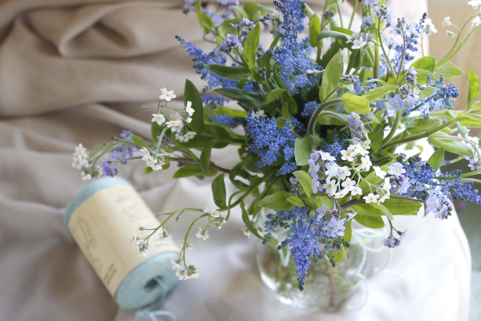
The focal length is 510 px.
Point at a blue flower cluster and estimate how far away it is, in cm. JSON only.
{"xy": [269, 139], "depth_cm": 28.2}
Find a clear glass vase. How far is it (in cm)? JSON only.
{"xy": [316, 280], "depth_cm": 36.9}
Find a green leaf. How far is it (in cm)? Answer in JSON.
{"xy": [195, 105], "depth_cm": 30.6}
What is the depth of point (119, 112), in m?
0.543
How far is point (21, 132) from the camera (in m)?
0.521
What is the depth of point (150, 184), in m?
0.512
